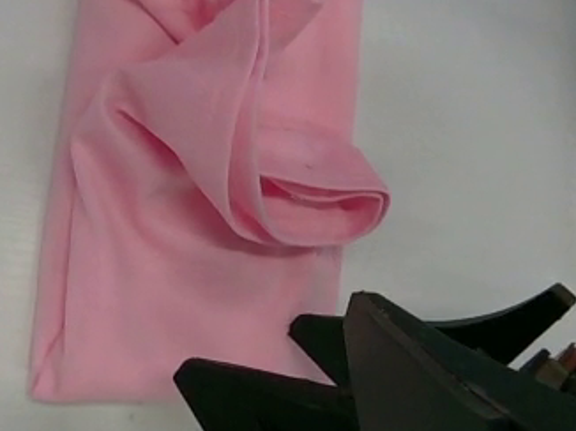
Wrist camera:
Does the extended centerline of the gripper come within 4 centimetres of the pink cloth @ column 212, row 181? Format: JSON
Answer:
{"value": false}
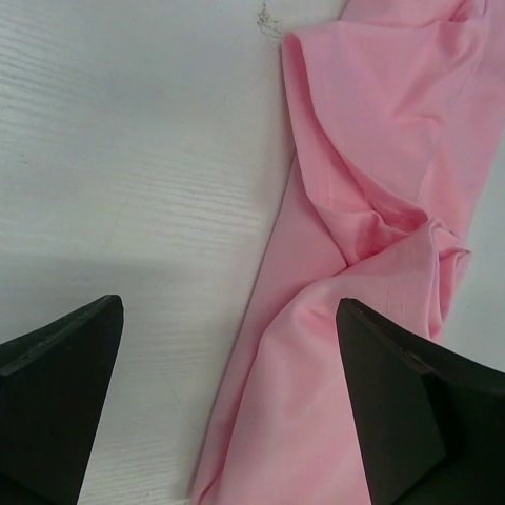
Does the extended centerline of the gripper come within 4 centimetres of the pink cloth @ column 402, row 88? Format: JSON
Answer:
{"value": false}
